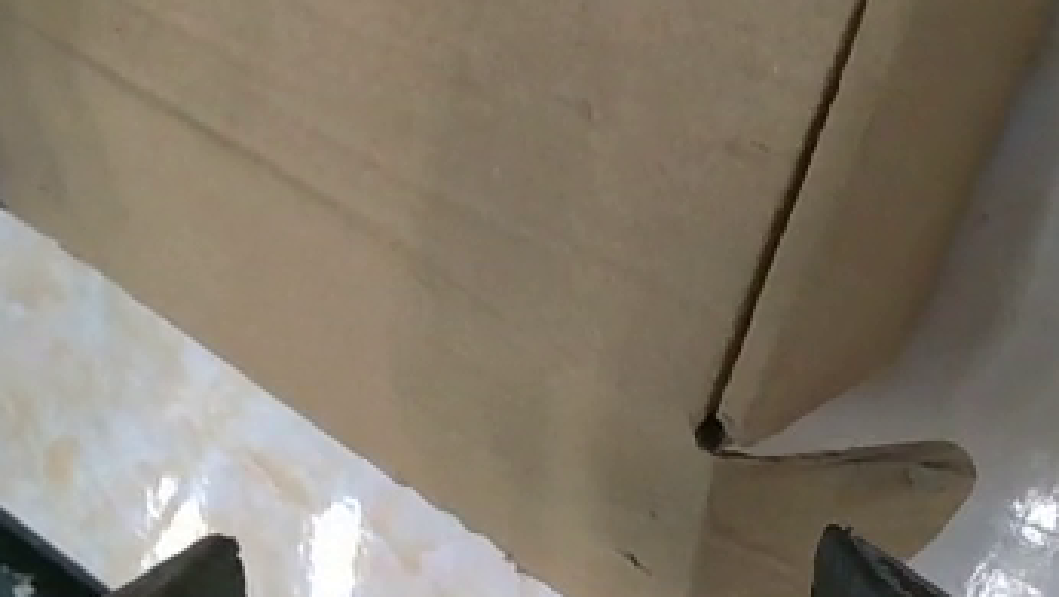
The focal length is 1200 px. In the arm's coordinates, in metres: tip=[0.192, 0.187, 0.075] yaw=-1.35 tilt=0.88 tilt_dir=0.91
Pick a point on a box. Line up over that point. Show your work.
Box: pixel (518, 41)
Going straight down, the gripper lands at: (579, 537)
Gap right in the picture ≈ -0.010 m
Gap up in the picture ≈ 0.063 m
Picture right, in the arm's axes = (cos(yaw), sin(yaw)) = (cos(-1.35), sin(-1.35)) = (0.219, -0.976)
Picture up, in the arm's axes = (-sin(yaw), cos(yaw)) = (0.976, 0.219)
Move = gap right × picture right + gap up × picture up = -0.010 × (0.219, -0.976) + 0.063 × (0.976, 0.219) = (0.059, 0.024) m
New position = tip + move = (0.192, 0.187) + (0.059, 0.024) = (0.251, 0.211) m
Distance to move = √(0.059² + 0.024²) = 0.064 m
Lined up already (within 0.02 m)? 0.064 ≥ 0.02, so no
